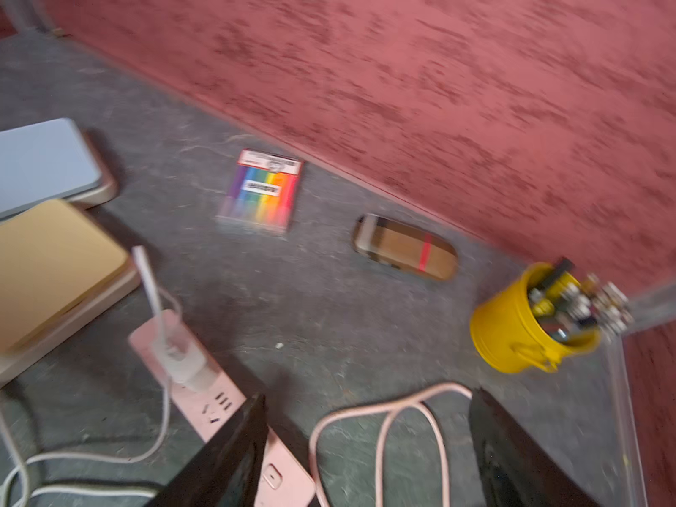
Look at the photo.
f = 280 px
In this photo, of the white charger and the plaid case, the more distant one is the plaid case.
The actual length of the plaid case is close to 6 in.
